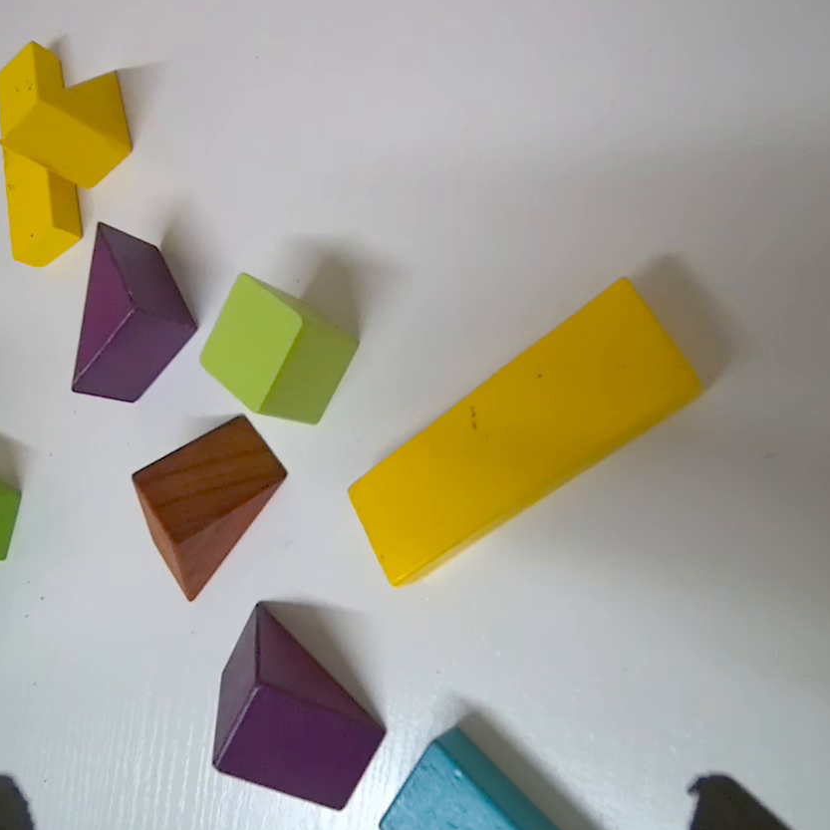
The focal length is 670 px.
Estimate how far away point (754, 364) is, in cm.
15.5
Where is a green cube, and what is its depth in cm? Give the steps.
Pixel: (276, 353)
Endpoints: (215, 324), (337, 387)
Apparent span = sqrt((337 - 215)**2 + (387 - 324)**2) = 137 px
Physical span ~ 4.1 cm
Depth = focal length * physical span / apparent span = 670 * 4.1 / 137 = 20.1 cm
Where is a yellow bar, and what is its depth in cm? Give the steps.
Pixel: (602, 378)
Endpoints: (372, 548), (665, 332)
Apparent span = sqrt((665 - 372)**2 + (548 - 332)**2) = 364 px
Physical span ~ 8.7 cm
Depth = focal length * physical span / apparent span = 670 * 8.7 / 364 = 16.0 cm
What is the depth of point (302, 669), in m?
0.198
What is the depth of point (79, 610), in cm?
26.5
